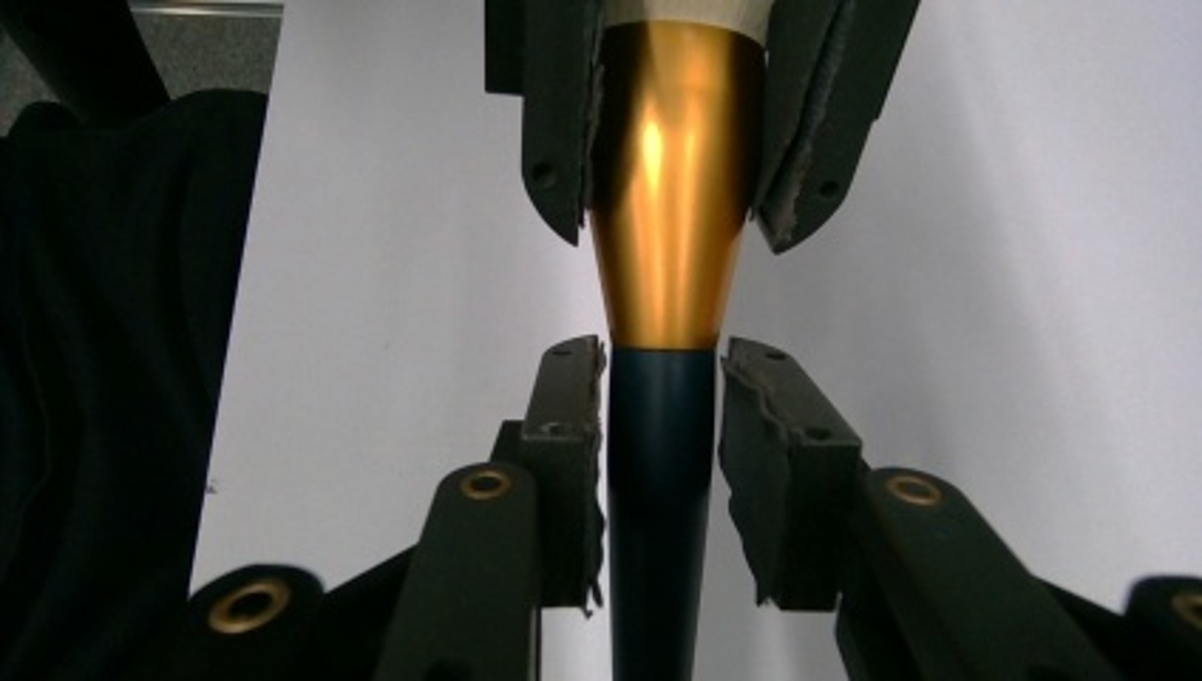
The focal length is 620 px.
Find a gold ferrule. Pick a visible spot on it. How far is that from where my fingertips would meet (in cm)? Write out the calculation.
Where the fingertips would meet: pixel (649, 376), depth ~ 11.2 cm
Gold ferrule: pixel (681, 78), depth ~ 7.3 cm
Forward = object depth - fingertip depth = 7.3 - 11.2 = -3.9 cm
Right of the fingertips ~ 0.1 cm
Down from the fingertips ~ -3.8 cm
Total distance = sqrt(forward**2 + right**2 + down**2) = sqrt((-3.9)**2 + 0.1**2 + (-3.8)**2) = 5.4 cm
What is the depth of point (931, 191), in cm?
21.3
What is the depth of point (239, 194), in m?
0.30
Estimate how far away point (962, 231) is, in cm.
20.7
